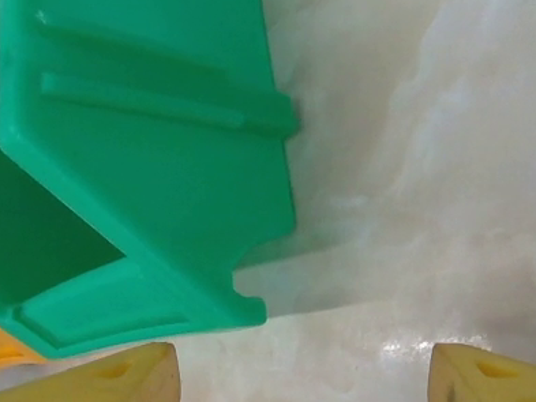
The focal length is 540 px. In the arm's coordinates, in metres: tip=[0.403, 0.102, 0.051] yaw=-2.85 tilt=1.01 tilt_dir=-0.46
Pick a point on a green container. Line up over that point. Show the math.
Green container: pixel (102, 52)
Spot straight below the gripper: (434, 347)
Error right in the image ≈ -0.036 m
Error up in the image ≈ 0.063 m
Image right, in the arm's axes = (cos(yaw), sin(yaw)) = (cos(-2.85), sin(-2.85)) = (-0.958, -0.287)
Image up, in the arm's axes = (-sin(yaw), cos(yaw)) = (0.287, -0.958)
Move = error right × image right + error up × image up = -0.036 × (-0.958, -0.287) + 0.063 × (0.287, -0.958) = (0.053, -0.050) m
New position = tip + move = (0.403, 0.102) + (0.053, -0.050) = (0.456, 0.052) m
Length of the move = √(0.053² + (-0.050)²) = 0.073 m
Lined up already (within 0.02 m)? 0.073 ≥ 0.02, so no
